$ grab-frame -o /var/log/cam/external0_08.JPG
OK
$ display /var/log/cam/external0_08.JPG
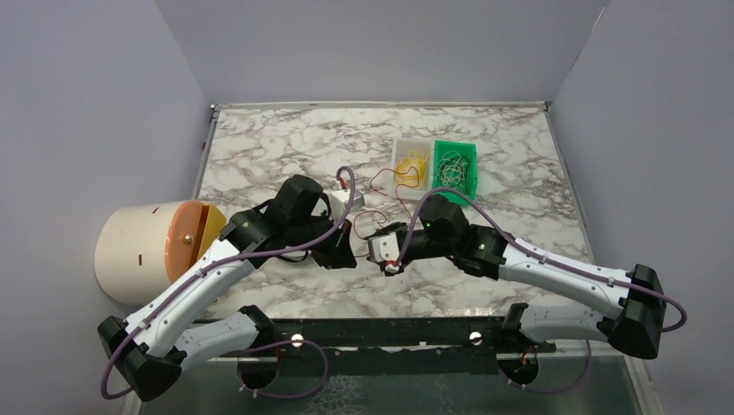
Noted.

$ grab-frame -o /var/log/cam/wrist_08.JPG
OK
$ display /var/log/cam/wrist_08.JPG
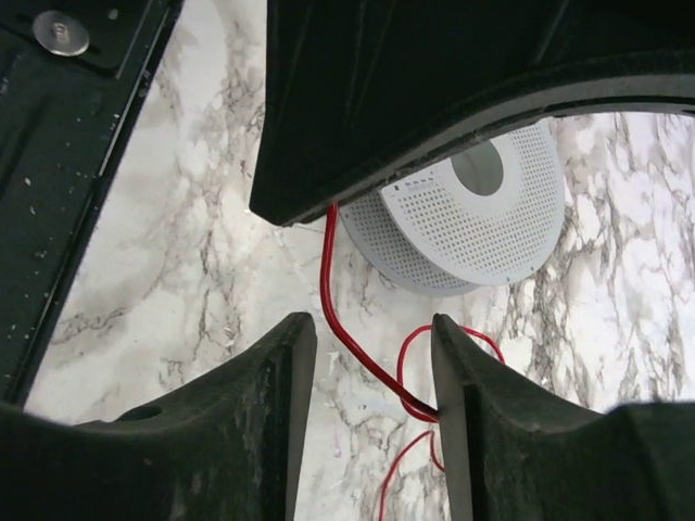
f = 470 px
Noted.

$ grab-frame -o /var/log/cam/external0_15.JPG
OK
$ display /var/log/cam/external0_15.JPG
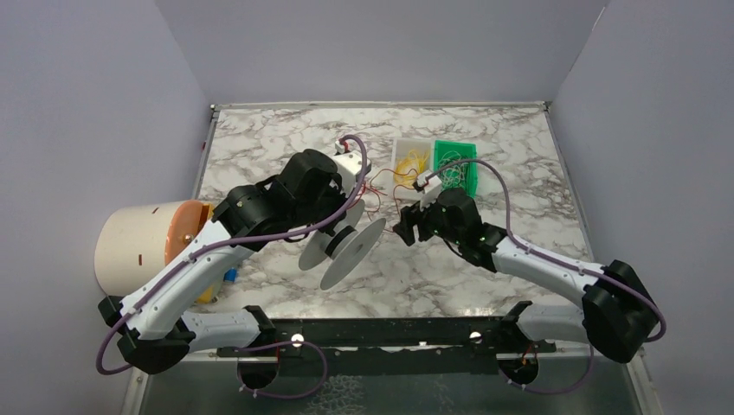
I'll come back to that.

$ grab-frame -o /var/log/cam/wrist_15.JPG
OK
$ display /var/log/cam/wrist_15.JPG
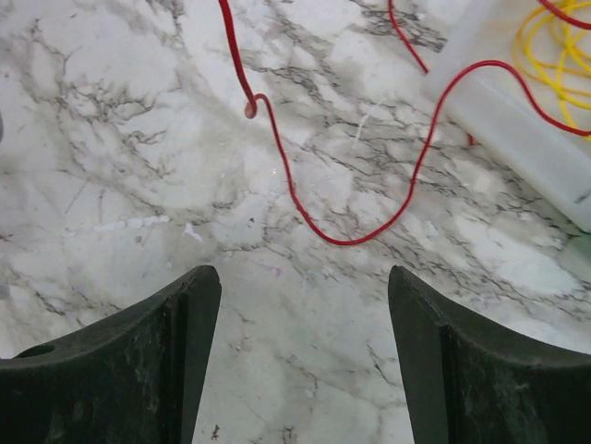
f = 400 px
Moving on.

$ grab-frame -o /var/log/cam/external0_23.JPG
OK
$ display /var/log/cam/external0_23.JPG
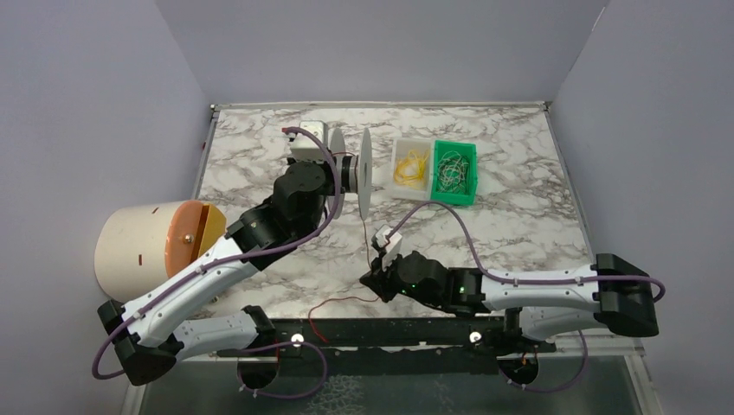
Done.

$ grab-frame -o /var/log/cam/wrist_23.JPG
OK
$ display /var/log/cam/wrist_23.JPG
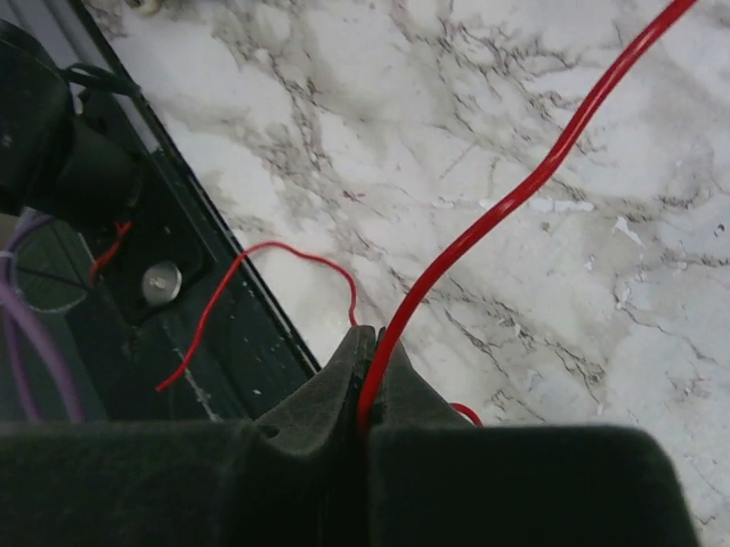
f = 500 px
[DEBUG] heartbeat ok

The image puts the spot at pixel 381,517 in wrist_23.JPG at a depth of 0.030 m.
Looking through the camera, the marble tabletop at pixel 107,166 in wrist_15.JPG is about 0.306 m away.
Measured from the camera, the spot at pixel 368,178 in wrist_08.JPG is 0.115 m away.
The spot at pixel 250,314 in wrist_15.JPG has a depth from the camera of 0.259 m.
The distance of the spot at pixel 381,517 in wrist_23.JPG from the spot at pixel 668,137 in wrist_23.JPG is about 0.287 m.
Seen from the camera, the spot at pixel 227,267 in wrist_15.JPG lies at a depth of 0.269 m.
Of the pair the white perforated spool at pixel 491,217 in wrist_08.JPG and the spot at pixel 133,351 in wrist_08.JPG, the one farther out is the white perforated spool at pixel 491,217 in wrist_08.JPG.
